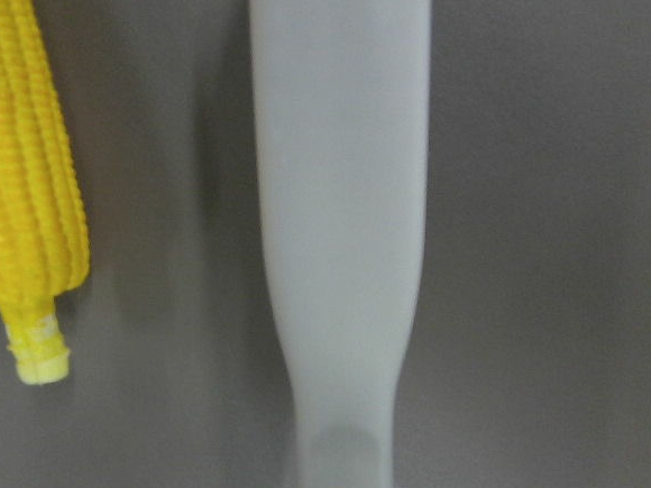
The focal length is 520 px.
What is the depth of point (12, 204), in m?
0.17
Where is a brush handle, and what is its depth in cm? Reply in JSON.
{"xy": [342, 205], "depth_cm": 13.4}
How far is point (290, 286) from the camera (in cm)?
14.3
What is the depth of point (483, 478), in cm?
21.9
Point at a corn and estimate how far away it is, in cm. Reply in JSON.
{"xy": [6, 149], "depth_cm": 17.1}
